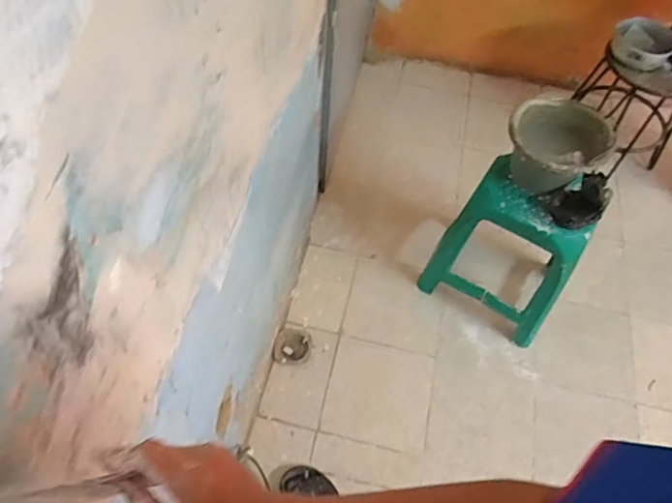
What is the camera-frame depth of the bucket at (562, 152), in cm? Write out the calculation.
Edges: (509, 137), (616, 137)
Actual span across the view ~ 26.8 cm
Span in pixels = 616 - 509 = 107 px
Focal length ~ 550 px
Distance = focal length * actual span / span in pixels = 550 * 26.8 / 107 = 137.8 cm
